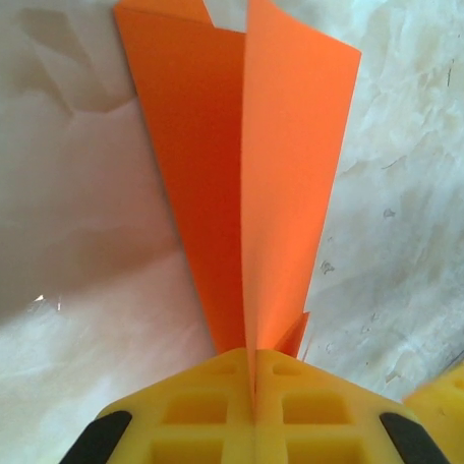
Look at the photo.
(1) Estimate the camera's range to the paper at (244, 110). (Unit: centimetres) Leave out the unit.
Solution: 11
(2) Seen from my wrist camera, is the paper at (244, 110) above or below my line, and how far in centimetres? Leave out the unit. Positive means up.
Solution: 5
